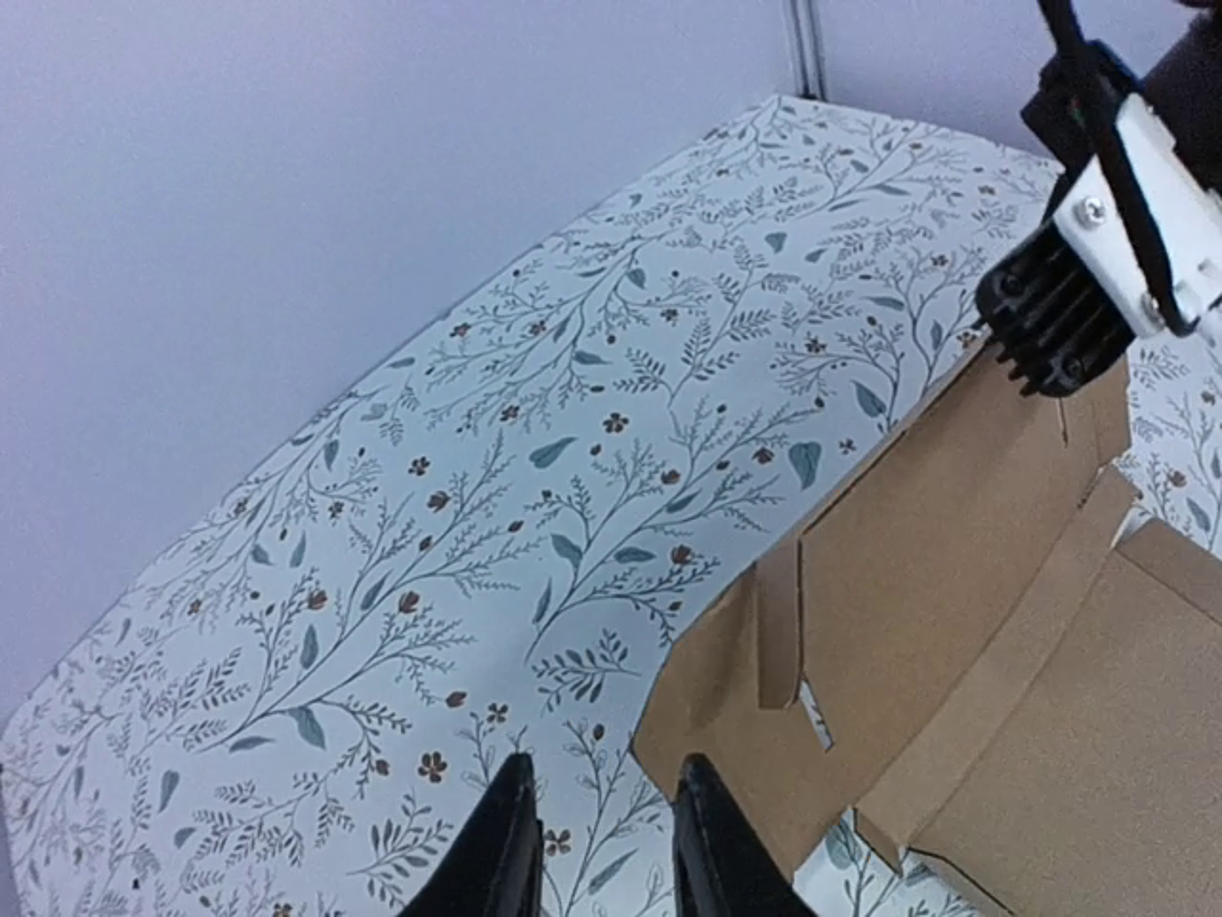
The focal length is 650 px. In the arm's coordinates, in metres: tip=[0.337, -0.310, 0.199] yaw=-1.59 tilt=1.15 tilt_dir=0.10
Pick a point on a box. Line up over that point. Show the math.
Box: at (1012, 669)
Spot straight below the gripper: (727, 859)
Error right in the picture ≈ 0.139 m
Error up in the picture ≈ 0.061 m
Picture right, in the arm's axes = (cos(yaw), sin(yaw)) = (cos(-1.59), sin(-1.59)) = (-0.019, -1.000)
Picture up, in the arm's axes = (-sin(yaw), cos(yaw)) = (1.000, -0.019)
Move = error right · picture right + error up · picture up = 0.139 · (-0.019, -1.000) + 0.061 · (1.000, -0.019) = (0.058, -0.140) m
New position = tip + move = (0.337, -0.310) + (0.058, -0.140) = (0.395, -0.450) m
Length of the move = √(0.058² + (-0.140)²) = 0.152 m
Lined up before moving (within 0.02 m)? 0.152 ≥ 0.02, so no
